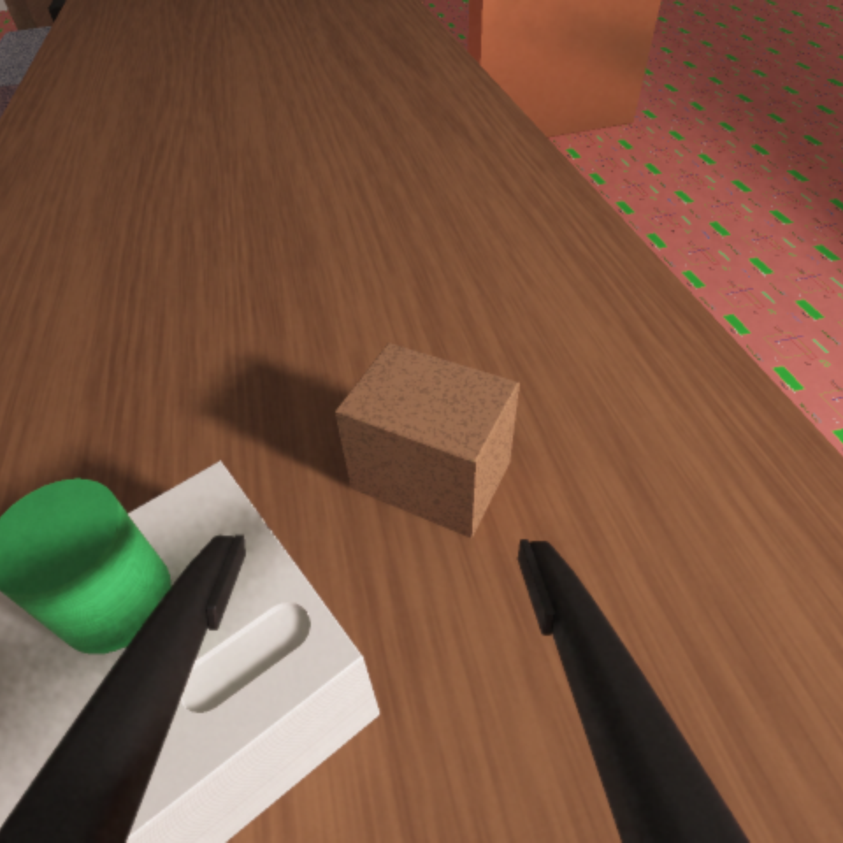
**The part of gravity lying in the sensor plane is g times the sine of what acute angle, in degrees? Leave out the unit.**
41

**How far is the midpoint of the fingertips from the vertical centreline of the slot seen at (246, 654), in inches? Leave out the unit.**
2

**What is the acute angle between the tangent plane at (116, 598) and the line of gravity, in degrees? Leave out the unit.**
0

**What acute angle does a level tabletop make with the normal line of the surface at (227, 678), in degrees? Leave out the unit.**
90

